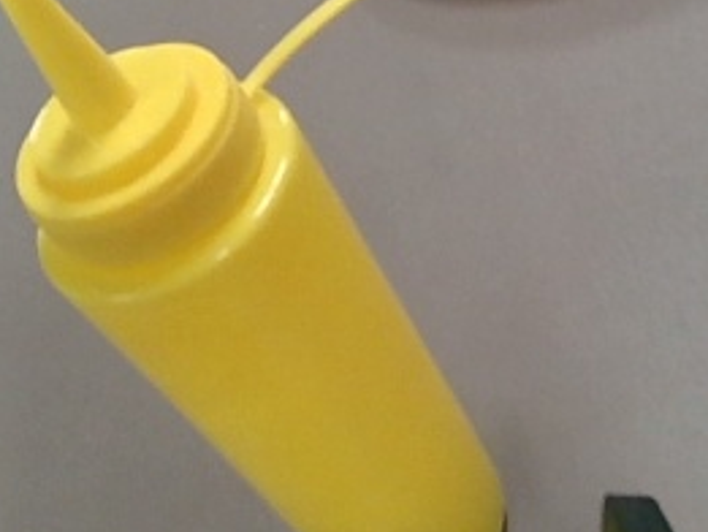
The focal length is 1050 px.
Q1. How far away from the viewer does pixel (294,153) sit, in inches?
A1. 6.5 inches.

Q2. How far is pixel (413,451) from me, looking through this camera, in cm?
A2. 21.4 centimeters.

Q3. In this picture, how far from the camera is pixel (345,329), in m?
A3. 0.183 meters.

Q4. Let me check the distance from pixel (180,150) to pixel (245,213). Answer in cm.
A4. 1.4 centimeters.

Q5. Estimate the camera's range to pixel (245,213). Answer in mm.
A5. 159 millimeters.

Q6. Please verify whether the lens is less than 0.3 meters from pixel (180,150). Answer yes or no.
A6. Yes.

